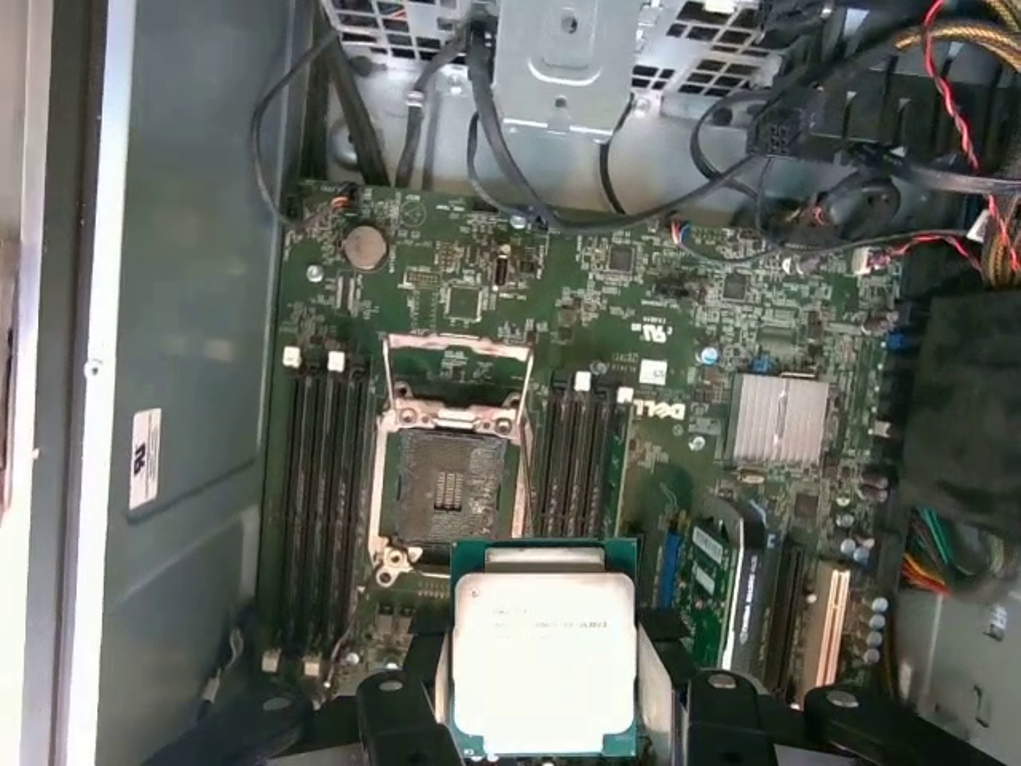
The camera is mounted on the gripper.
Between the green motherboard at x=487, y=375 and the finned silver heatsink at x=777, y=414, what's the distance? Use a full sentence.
The Euclidean distance from the green motherboard at x=487, y=375 to the finned silver heatsink at x=777, y=414 measures 6 inches.

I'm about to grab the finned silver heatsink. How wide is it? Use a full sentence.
The real width of the finned silver heatsink is roughly 2 inches.

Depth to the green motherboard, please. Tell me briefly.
The green motherboard is at a depth of 12 inches.

